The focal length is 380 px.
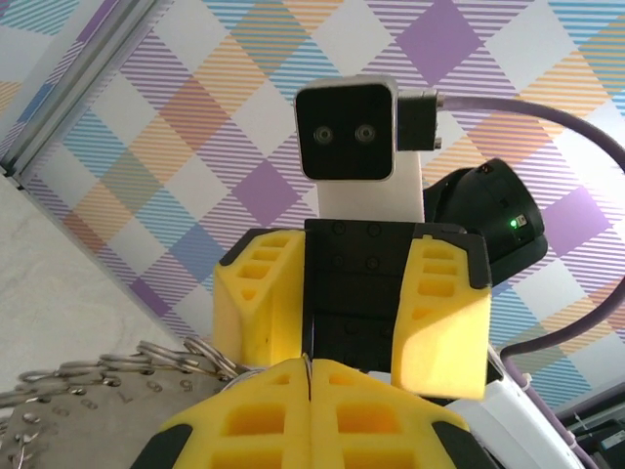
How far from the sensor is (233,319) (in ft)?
0.374

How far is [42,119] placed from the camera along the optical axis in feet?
2.089

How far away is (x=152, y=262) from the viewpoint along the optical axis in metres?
0.738

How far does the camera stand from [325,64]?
1.898ft

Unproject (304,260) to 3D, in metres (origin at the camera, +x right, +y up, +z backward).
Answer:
(-0.001, -0.010, -0.157)

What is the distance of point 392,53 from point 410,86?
55mm

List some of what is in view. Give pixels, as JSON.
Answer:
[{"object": "keyring", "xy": [146, 358]}]

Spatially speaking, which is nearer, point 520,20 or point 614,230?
point 520,20

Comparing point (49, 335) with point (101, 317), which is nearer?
point (49, 335)

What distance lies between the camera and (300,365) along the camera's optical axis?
0.085 meters

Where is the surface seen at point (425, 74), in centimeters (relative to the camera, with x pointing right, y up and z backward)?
(17.5, 23.8, -56.3)

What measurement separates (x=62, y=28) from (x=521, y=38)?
25.02 inches

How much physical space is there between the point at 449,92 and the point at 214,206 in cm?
42.6

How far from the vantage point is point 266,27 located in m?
0.573

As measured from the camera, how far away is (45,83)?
588mm

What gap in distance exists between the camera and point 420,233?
0.154 meters
